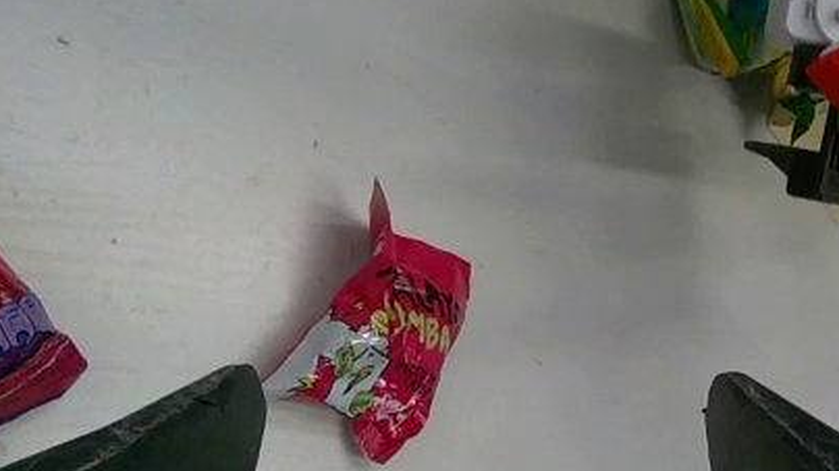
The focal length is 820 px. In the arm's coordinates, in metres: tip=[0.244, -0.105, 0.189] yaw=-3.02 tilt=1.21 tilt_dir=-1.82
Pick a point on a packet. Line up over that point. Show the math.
Packet: at (370, 362)
Going straight down, the gripper lands at: (146, 412)
Gap right in the picture ≈ 0.072 m
Gap up in the picture ≈ 0.020 m
Picture right, in the arm's axes = (cos(yaw), sin(yaw)) = (cos(-3.02), sin(-3.02)) = (-0.993, -0.121)
Picture up, in the arm's axes = (-sin(yaw), cos(yaw)) = (0.121, -0.993)
Move = gap right × picture right + gap up × picture up = 0.072 × (-0.993, -0.121) + 0.020 × (0.121, -0.993) = (-0.069, -0.029) m
New position = tip + move = (0.244, -0.105) + (-0.069, -0.029) = (0.175, -0.134) m
Length of the move = √((-0.069)² + (-0.029)²) = 0.075 m
Lined up before the move (within 0.02 m)? 0.075 ≥ 0.02, so no
